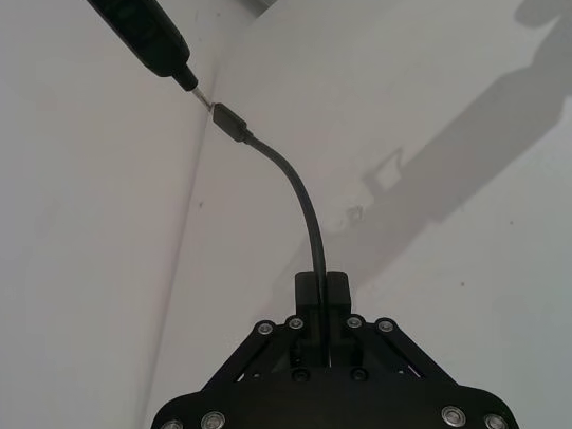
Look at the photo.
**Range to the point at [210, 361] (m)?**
Around 0.429 m.

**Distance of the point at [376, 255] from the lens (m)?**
Around 0.338 m.

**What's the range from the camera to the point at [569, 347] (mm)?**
Around 214 mm.

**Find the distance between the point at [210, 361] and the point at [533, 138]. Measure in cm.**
Around 35.7 cm.

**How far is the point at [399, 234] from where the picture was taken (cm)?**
Around 33.4 cm.

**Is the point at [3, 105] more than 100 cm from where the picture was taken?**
Nope.

